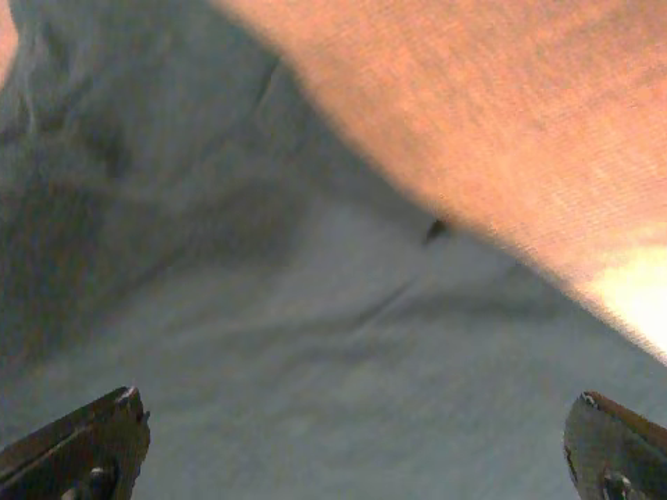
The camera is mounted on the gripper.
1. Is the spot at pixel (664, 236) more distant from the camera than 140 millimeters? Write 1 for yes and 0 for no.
1
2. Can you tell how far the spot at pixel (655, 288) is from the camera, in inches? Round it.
9 inches
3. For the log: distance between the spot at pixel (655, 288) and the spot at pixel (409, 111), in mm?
173 millimeters
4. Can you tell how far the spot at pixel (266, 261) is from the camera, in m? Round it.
0.30 meters
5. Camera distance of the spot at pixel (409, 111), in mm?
279 millimeters
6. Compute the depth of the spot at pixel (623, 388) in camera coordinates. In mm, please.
240 millimeters
